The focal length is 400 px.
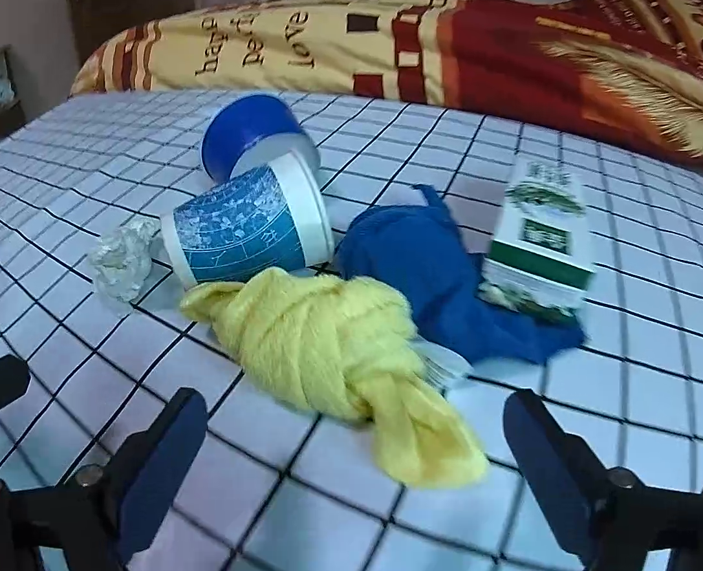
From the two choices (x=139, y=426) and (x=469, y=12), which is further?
(x=469, y=12)

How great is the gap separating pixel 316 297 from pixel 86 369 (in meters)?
0.15

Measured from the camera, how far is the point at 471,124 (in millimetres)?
396

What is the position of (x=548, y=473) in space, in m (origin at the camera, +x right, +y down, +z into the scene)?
(0.046, 0.044, 0.077)

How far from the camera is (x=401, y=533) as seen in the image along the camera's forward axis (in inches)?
4.96

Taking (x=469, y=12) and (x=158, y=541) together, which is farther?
(x=469, y=12)

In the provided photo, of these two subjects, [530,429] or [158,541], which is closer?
[530,429]

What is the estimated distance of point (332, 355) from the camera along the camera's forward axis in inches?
5.52

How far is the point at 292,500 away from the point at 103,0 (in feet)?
8.01

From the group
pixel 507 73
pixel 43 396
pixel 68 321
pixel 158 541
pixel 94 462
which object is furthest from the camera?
pixel 507 73

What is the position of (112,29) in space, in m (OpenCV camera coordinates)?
(-1.321, -1.413, 1.554)

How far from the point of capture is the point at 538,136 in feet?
1.23

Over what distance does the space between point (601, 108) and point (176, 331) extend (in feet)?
1.59

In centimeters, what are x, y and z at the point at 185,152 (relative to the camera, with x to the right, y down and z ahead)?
(-17.5, -13.9, 37.6)

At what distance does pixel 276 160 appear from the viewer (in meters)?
0.20

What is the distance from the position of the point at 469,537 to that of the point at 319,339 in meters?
0.10

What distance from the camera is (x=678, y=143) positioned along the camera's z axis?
33.6 cm

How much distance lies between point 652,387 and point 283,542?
189 mm

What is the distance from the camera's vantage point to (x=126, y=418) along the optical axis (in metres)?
0.16

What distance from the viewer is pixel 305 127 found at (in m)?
0.40

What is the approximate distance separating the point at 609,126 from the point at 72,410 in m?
0.56

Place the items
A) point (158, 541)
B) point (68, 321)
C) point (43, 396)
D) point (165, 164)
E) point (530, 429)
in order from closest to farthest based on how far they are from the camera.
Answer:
point (530, 429)
point (158, 541)
point (43, 396)
point (68, 321)
point (165, 164)

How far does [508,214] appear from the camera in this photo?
0.621 feet
